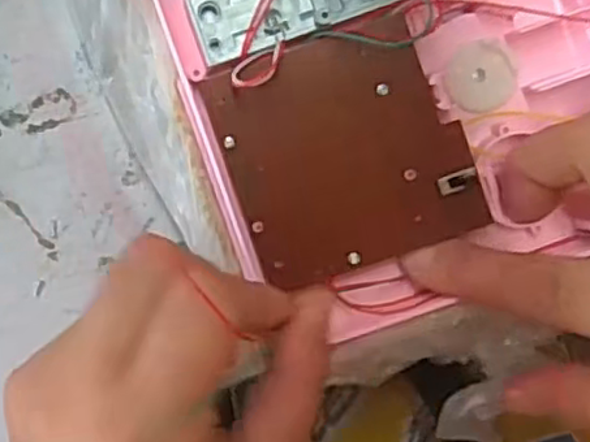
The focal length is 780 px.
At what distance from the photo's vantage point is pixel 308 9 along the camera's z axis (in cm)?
23.7

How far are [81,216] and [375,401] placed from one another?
0.150 metres

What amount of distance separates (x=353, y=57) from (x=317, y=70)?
1.2 centimetres

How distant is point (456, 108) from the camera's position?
25.9cm

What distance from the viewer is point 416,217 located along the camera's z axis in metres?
0.254

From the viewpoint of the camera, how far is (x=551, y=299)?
22.9 cm

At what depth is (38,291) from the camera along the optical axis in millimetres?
280

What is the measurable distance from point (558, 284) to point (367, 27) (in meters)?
0.093

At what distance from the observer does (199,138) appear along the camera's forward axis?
0.241 m

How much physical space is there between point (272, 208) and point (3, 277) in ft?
0.348

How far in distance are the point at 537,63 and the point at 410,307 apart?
0.089 m

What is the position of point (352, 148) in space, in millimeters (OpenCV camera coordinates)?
(18, -23, 250)

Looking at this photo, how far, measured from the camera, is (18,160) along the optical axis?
0.272 meters

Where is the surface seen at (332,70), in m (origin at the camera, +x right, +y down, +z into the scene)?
(0.011, -0.047, 0.244)

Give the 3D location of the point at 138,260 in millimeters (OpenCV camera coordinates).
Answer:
(-43, 11, 210)

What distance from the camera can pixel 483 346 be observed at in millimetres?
278

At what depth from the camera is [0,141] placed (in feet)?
0.887
